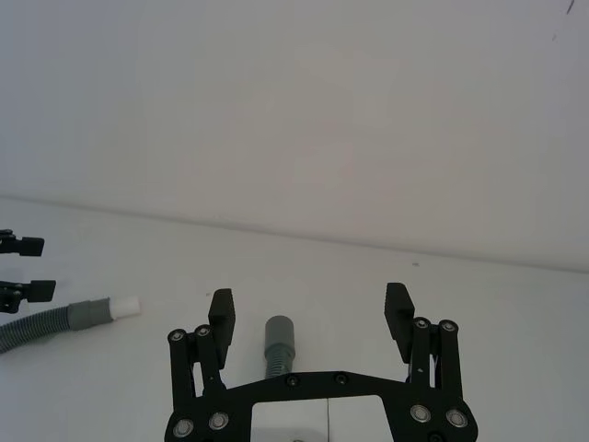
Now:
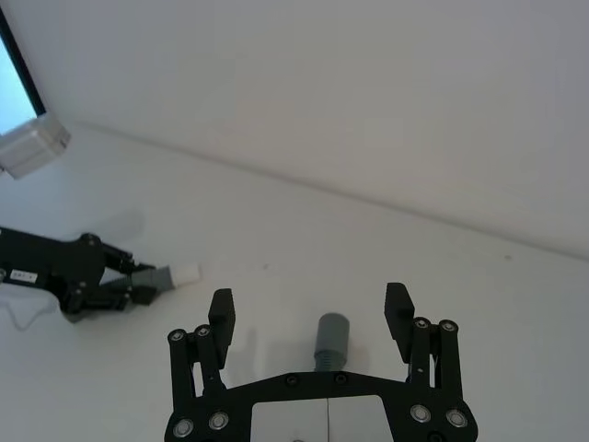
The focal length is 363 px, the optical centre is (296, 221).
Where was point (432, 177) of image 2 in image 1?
[347, 207]
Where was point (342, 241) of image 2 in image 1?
[276, 268]
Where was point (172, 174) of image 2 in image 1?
[99, 227]
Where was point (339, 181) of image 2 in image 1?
[267, 221]
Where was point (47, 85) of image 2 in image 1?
out of view
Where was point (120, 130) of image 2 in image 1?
[37, 192]
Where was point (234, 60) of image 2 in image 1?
[164, 115]
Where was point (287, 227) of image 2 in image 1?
[223, 261]
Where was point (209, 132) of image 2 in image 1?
[138, 185]
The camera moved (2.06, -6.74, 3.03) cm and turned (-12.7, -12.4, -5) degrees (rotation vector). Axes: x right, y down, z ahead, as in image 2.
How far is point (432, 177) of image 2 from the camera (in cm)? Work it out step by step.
Same point in image 1: (347, 207)
Lens distortion: small
Corrected for the turn = (347, 207) rotated by (12.7, 12.4, 5) degrees = (439, 130)
Shift in y = 130 - 177 = -47 px
Pixels from centre = 130 - 221 = -91 px
Depth = (focal length * move down - pixels from centre * move ahead) / shift = (363 * (-6.74) - (-91) * 3.03) / (-47) = (-2446.62 - (-275.73)) / (-47) = -2170.89 / (-47) = 46.2 cm
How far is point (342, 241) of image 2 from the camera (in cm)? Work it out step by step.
Same point in image 1: (276, 268)
Lens distortion: small
Corrected for the turn = (276, 268) rotated by (12.7, 12.4, 5) degrees = (355, 189)
Shift in y = 189 - 241 = -52 px
Pixels from centre = 189 - 221 = -32 px
Depth = (focal length * move down - pixels from centre * move ahead) / shift = (363 * (-6.74) - (-32) * 3.03) / (-52) = (-2446.62 - (-96.96)) / (-52) = -2349.66 / (-52) = 45.2 cm
